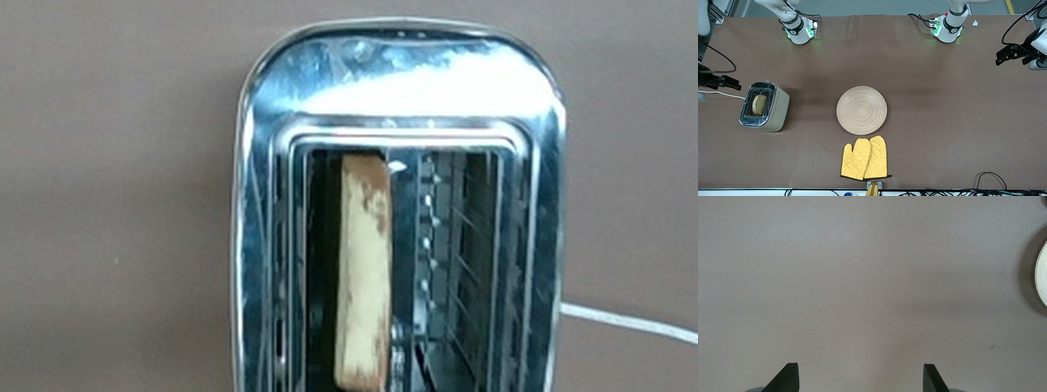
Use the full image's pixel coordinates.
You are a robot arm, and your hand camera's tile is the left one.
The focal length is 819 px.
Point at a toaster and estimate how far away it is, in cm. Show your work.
Pixel: (397, 304)
Endpoints: (233, 278), (559, 278)
Apparent span = 559 − 233 = 326 px
Actual span ≈ 15.6 cm
Distance from the camera = focal length × actual span / apparent span = 819 × 15.6 / 326 = 39.2 cm
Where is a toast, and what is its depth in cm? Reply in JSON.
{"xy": [367, 274], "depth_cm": 36.3}
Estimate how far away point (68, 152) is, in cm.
55.0
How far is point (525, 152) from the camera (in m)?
0.376
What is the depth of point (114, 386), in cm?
58.1
